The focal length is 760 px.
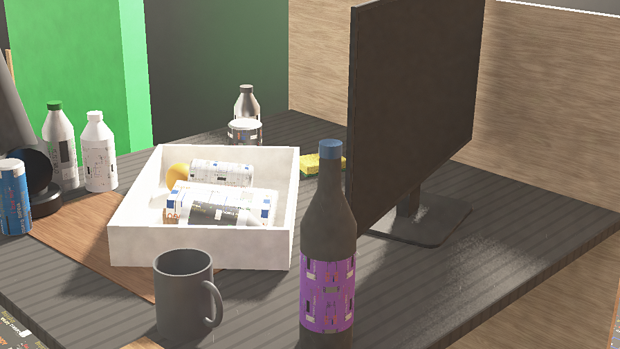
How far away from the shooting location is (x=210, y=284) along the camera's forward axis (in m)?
1.04

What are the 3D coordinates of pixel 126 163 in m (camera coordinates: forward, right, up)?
(1.720, -0.416, 0.026)

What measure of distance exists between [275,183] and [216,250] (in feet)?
1.24

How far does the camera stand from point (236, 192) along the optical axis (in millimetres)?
1422

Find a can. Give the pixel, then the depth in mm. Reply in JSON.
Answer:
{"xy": [14, 199], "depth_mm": 1337}

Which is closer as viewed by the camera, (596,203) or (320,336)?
(320,336)

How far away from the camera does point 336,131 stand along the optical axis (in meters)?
1.95

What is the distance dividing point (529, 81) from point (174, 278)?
899 mm

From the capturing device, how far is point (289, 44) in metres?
2.06

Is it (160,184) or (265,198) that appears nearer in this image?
(265,198)

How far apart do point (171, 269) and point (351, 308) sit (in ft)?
0.91

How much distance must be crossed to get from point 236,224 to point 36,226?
400 mm

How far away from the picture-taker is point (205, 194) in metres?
1.40

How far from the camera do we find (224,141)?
1864mm

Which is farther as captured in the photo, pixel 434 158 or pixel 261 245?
pixel 434 158

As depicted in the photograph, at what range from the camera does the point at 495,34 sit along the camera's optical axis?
1.60m

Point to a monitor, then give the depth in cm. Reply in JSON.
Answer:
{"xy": [409, 113], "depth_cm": 131.2}

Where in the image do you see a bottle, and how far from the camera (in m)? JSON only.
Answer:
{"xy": [61, 147], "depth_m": 1.532}

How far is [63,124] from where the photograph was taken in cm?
152.6

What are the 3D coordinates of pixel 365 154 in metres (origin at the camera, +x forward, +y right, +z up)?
(1.182, 0.087, 0.032)
